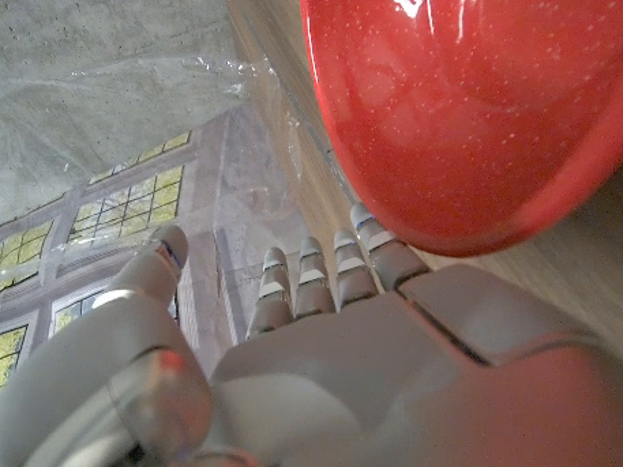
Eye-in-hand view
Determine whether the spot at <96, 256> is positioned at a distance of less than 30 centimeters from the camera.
no
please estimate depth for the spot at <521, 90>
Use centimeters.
12.4 centimeters
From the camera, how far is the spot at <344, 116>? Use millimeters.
186 millimeters
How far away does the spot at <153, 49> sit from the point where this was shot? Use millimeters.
759 millimeters
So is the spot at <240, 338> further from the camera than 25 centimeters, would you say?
yes
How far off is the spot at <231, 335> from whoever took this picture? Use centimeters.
51.8 centimeters
